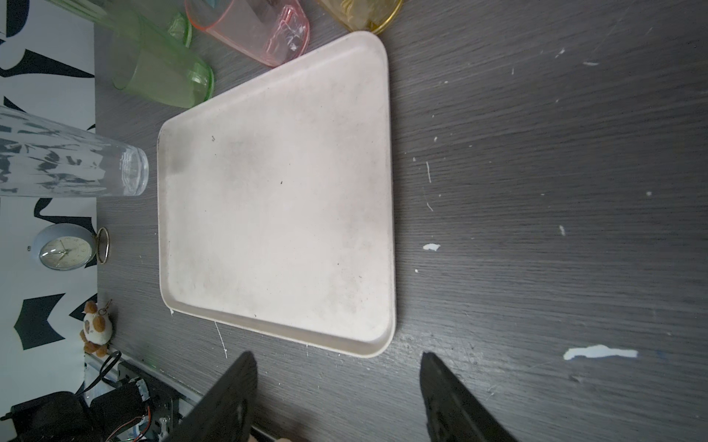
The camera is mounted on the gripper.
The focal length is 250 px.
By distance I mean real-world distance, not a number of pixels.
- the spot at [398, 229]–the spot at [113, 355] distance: 59 cm.
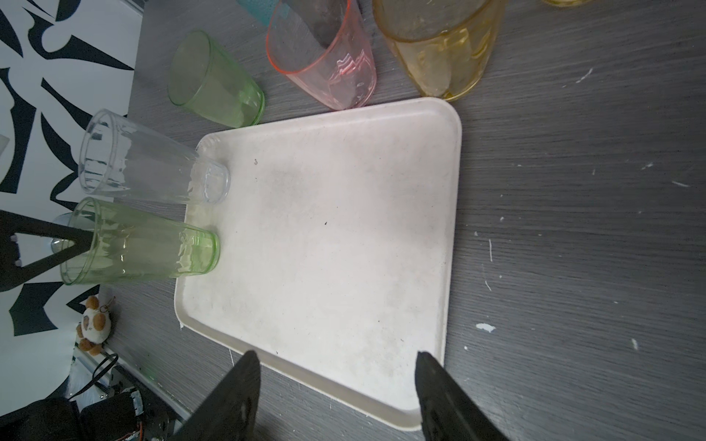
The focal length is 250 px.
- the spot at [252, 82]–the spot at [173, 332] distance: 37 cm.
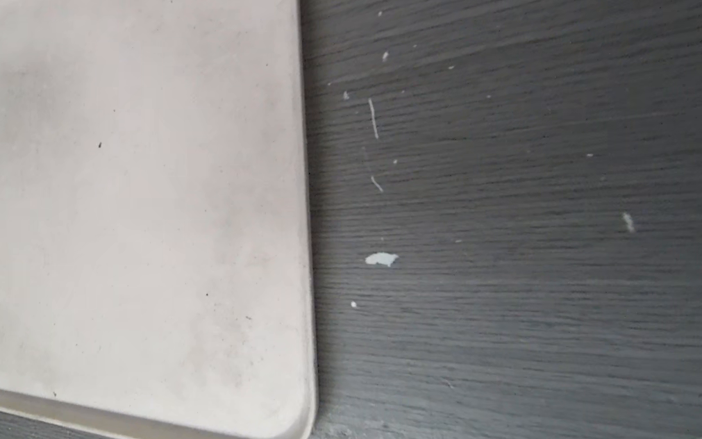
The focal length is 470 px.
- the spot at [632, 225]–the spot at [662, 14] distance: 7 cm.
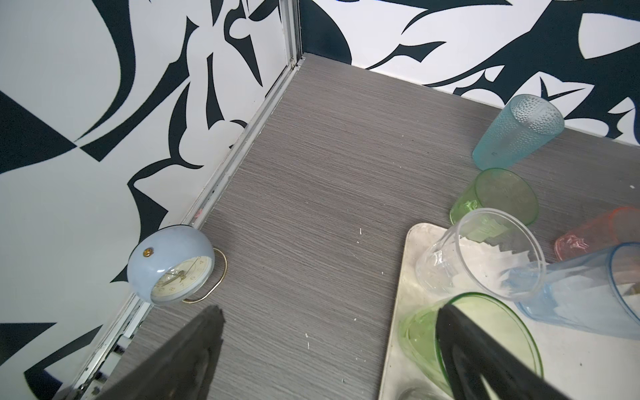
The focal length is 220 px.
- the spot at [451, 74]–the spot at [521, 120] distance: 19 cm.
